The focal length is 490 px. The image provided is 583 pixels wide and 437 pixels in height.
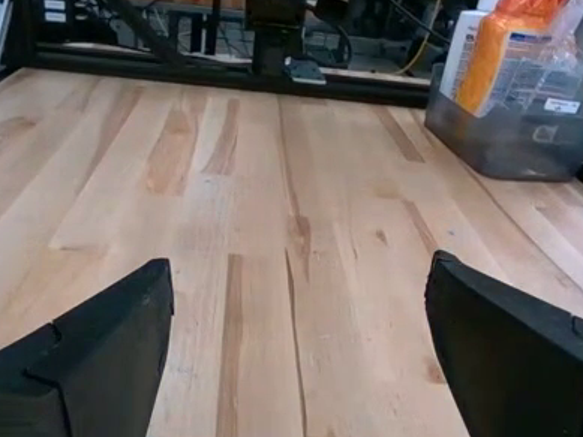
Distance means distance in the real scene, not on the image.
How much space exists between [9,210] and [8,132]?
0.529ft

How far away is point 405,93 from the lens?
752 millimetres

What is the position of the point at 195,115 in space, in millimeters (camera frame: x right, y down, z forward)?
(-121, -128, 600)

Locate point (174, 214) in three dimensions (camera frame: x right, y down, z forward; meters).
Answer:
(-0.097, -0.003, 0.400)

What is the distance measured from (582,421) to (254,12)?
0.683m

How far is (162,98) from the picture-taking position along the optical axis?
645mm

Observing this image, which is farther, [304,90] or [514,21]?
[304,90]

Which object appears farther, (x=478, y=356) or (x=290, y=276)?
(x=290, y=276)

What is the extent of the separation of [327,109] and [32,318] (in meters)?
0.507

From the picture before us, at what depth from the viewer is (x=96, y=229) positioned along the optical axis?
36.7 centimetres

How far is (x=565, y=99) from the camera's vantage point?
52.6cm

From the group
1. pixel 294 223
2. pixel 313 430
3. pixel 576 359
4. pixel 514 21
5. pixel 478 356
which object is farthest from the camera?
pixel 514 21

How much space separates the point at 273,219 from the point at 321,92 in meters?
0.370

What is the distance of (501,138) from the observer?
557mm

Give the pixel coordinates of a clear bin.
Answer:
[528, 101]

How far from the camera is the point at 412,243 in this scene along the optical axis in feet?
1.374

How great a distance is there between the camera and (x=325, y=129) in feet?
2.037

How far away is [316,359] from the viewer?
0.290 meters
